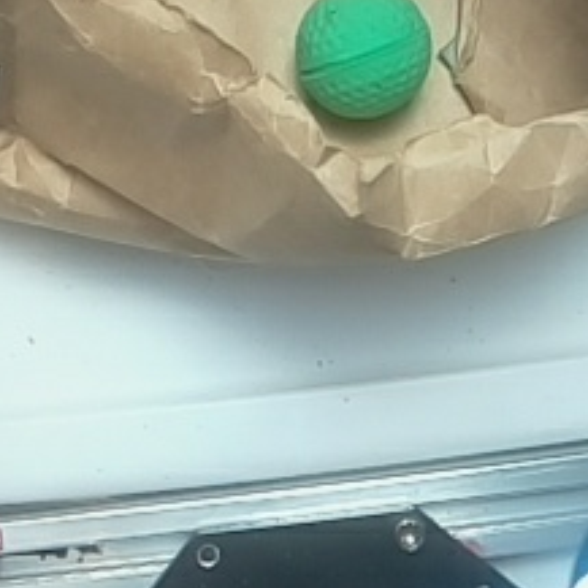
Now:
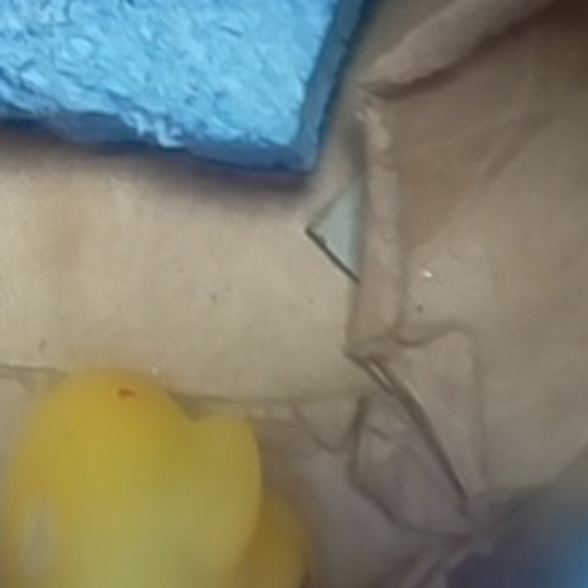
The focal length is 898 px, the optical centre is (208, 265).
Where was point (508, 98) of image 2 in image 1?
out of view
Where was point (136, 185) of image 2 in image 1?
out of view
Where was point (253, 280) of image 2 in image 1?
out of view
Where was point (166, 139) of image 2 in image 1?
out of view
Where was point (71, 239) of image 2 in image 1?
out of view
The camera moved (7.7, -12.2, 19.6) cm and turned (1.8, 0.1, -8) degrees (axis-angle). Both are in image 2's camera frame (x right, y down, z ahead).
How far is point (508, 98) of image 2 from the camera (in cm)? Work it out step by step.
Match in image 1: out of view, so can't triangulate
Estimated depth ≈ 9.4 cm
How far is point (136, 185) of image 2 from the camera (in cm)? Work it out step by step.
Match in image 1: out of view, so can't triangulate
Estimated depth ≈ 9.9 cm
